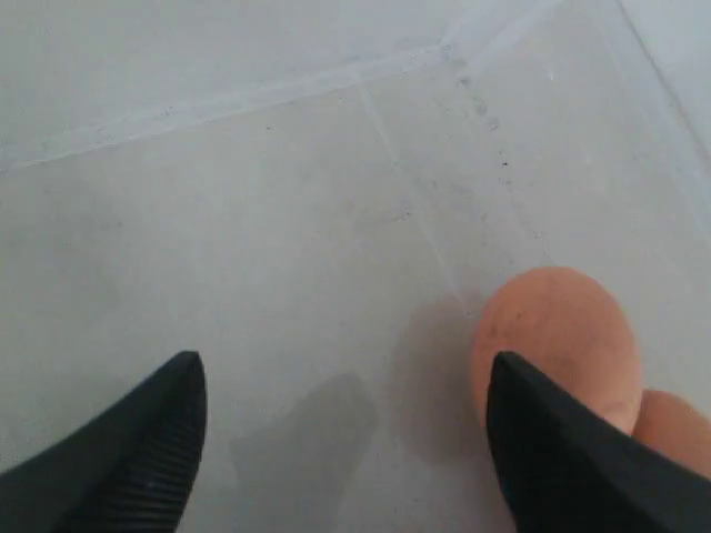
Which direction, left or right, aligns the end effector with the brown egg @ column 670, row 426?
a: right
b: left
a
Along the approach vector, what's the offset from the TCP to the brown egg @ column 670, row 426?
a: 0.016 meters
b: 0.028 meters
a
